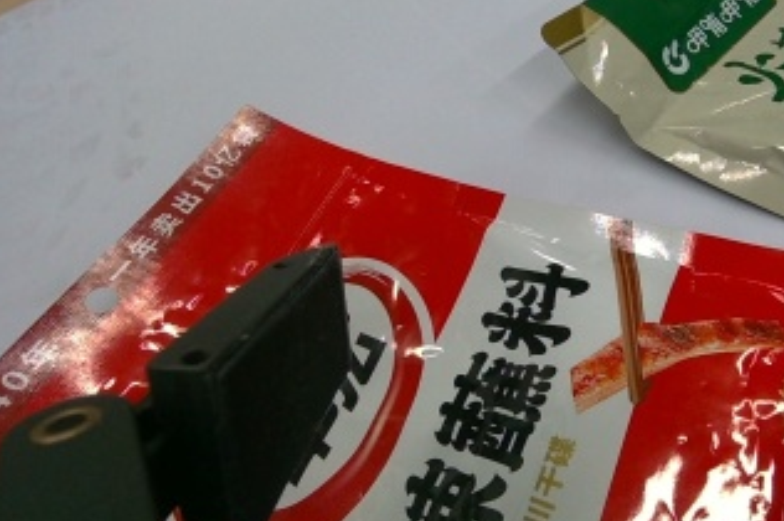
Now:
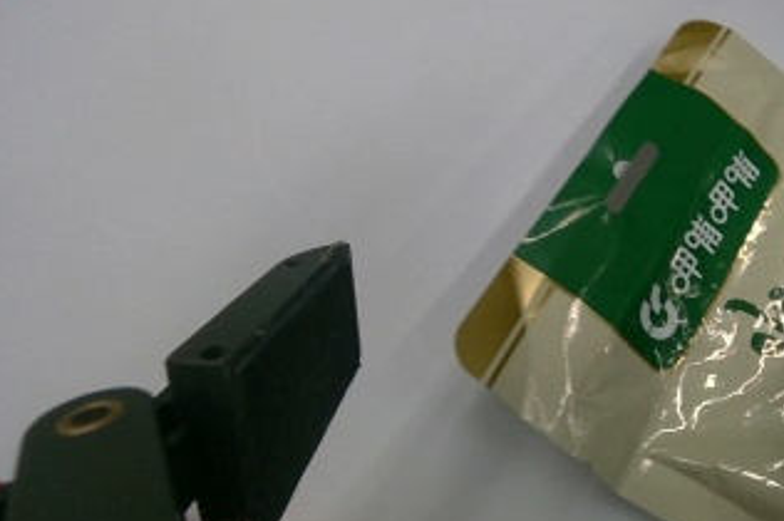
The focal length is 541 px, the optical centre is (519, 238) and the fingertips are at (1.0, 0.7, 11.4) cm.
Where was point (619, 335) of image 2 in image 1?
[648, 59]
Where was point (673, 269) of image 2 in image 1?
[689, 36]
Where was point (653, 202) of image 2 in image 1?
out of view
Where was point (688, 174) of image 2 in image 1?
out of view
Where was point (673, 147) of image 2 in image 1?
out of view
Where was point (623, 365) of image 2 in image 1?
[648, 76]
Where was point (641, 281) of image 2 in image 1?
[665, 36]
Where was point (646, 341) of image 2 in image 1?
[665, 70]
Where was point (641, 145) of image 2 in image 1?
out of view
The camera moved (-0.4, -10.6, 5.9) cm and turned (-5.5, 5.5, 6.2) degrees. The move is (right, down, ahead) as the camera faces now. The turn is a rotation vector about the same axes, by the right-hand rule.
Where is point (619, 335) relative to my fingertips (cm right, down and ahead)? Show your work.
In image 1: (648, 59)
Lens distortion: small
With the camera's turn undone = (648, 59) rotated by (5.5, -5.5, -6.2) degrees = (575, -8)
Disparity in y = -8 - 335 = -343 px
Pixels from centre = -8 - 238 = -246 px
Depth = (focal length · move down - pixels from centre · move ahead) / disparity = (541 · (-10.6) - (-246) · 5.9) / (-343) = (-5734.6 - (-1451.4)) / (-343) = -4283.2 / (-343) = 12.5 cm
Right of the camera = (x - centre x) · depth / focal length = (619 - 519) · 12.5 / 541 = 2.3 cm
Down from the camera = (y - centre y) · depth / focal length = (335 - 238) · 12.5 / 541 = 2.2 cm
Offset = (right, down, depth) - fingertips = (2.3, 2.2, 12.5) - (1.0, 0.7, 11.4) = (1.3, 1.5, 1.1) cm
Between the fingers? maybe
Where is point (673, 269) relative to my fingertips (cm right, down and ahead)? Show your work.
In image 1: (689, 36)
Lens distortion: small
With the camera's turn undone = (689, 36) rotated by (5.5, -5.5, -6.2) degrees = (614, -35)
Disparity in y = -35 - 269 = -304 px
Pixels from centre = -35 - 238 = -273 px
Depth = (focal length · move down - pixels from centre · move ahead) / disparity = (541 · (-10.6) - (-273) · 5.9) / (-304) = (-5734.6 - (-1610.7)) / (-304) = -4123.9 / (-304) = 13.6 cm
Right of the camera = (x - centre x) · depth / focal length = (673 - 519) · 13.6 / 541 = 3.9 cm
Down from the camera = (y - centre y) · depth / focal length = (269 - 238) · 13.6 / 541 = 0.8 cm
Offset = (right, down, depth) - fingertips = (3.9, 0.8, 13.6) - (1.0, 0.7, 11.4) = (2.9, 0.1, 2.2) cm
Between the fingers? no
